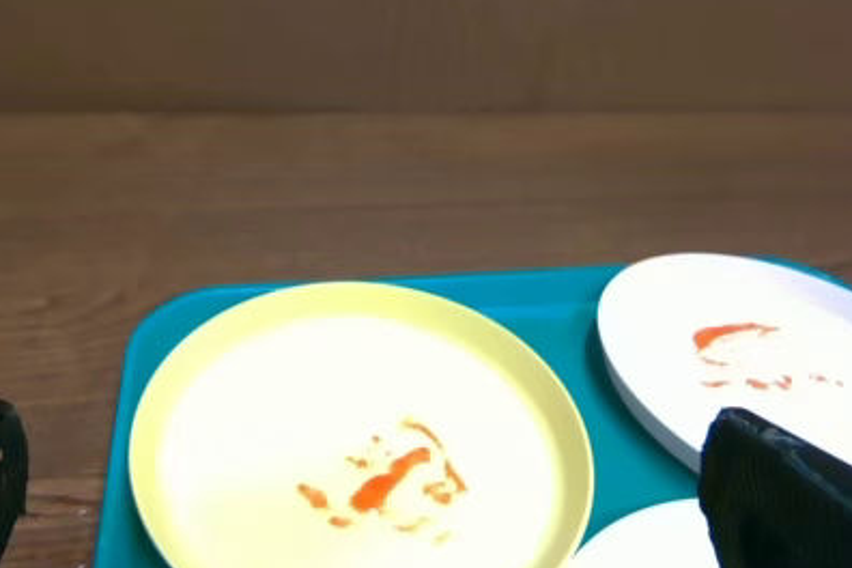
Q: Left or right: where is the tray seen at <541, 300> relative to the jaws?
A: right
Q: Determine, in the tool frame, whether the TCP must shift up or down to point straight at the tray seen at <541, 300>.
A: down
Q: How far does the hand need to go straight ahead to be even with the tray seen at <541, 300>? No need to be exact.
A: 26 centimeters
